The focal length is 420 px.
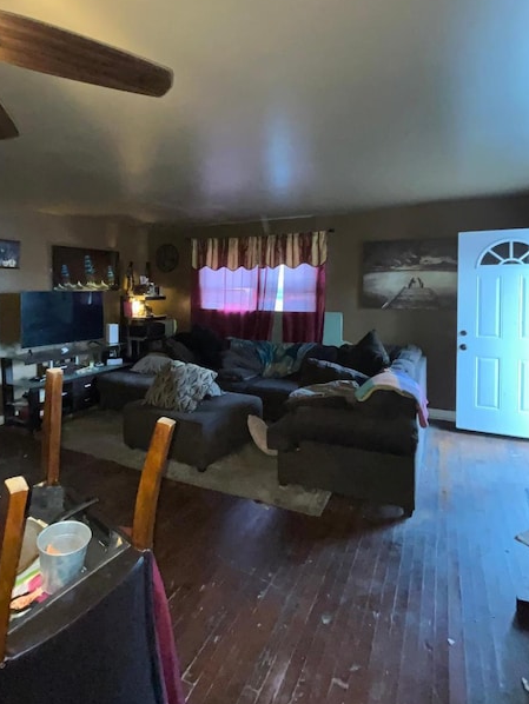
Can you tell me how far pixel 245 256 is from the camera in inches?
228

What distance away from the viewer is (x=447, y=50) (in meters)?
1.52

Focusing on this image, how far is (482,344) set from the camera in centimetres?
435

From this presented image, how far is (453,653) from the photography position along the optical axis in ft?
6.42

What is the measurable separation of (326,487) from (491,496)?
3.80 ft

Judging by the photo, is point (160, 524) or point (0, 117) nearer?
point (0, 117)

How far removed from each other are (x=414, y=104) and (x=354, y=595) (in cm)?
238

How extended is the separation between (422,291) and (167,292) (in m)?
3.68

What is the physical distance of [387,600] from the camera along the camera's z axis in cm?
223

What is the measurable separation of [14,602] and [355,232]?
16.4ft

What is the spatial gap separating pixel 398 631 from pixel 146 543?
1.48 m

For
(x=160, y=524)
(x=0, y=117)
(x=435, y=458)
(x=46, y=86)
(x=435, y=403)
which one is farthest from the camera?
(x=435, y=403)

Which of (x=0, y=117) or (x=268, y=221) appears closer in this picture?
(x=0, y=117)

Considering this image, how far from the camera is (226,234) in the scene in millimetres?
5947

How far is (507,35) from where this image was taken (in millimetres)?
1451

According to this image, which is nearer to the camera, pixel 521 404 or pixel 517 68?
pixel 517 68

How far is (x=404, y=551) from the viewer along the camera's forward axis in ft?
8.57

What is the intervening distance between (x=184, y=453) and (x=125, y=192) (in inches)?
94.3

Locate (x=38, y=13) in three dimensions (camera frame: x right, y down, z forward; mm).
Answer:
(-748, -1121, 1213)

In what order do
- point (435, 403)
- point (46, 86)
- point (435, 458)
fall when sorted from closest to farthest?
1. point (46, 86)
2. point (435, 458)
3. point (435, 403)

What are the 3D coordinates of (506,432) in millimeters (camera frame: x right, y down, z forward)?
(2275, 720, 4388)

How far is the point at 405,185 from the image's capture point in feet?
12.2

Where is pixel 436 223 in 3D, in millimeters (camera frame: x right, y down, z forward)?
(1933, -1493, 4828)
